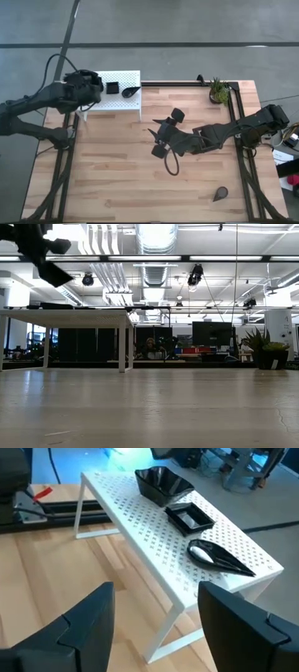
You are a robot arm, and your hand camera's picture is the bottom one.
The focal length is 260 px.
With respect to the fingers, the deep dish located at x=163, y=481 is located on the right.
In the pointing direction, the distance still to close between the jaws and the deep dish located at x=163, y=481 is 403 mm.
